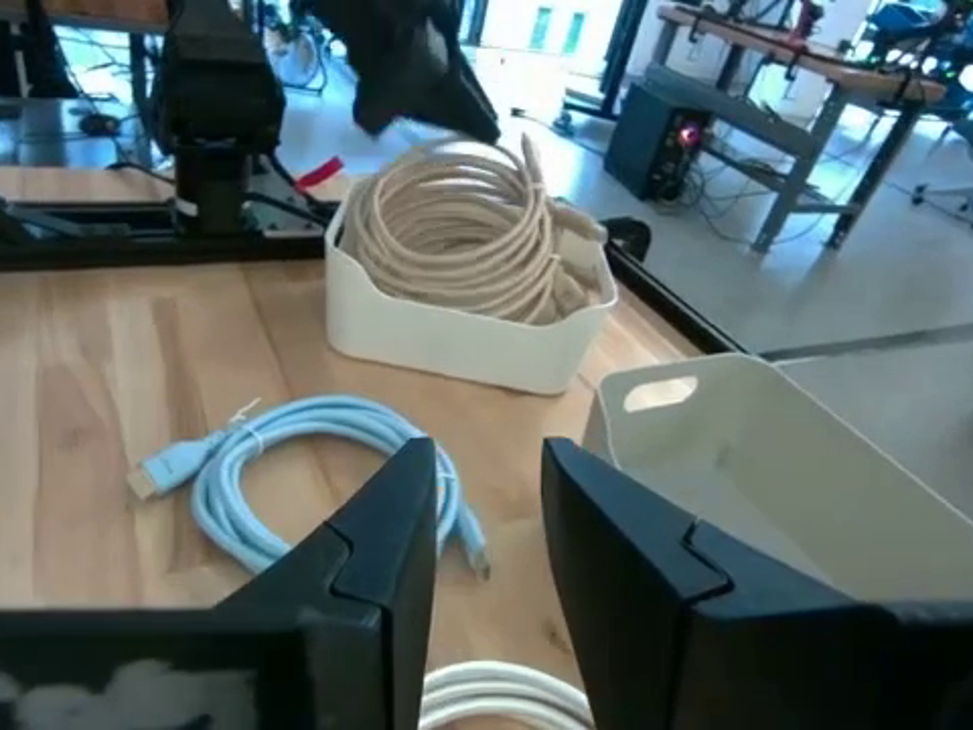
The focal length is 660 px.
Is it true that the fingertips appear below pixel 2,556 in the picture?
No.
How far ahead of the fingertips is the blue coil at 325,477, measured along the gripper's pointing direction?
22.6 centimeters from the fingertips.
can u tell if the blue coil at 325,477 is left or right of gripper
Going by the photo, left.
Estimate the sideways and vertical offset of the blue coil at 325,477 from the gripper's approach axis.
Go 7.5 centimeters left and 13.4 centimeters down.
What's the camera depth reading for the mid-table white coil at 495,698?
Looks like 27.7 centimeters.
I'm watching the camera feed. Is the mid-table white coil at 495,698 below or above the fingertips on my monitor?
The mid-table white coil at 495,698 appears below the fingertips in the image.
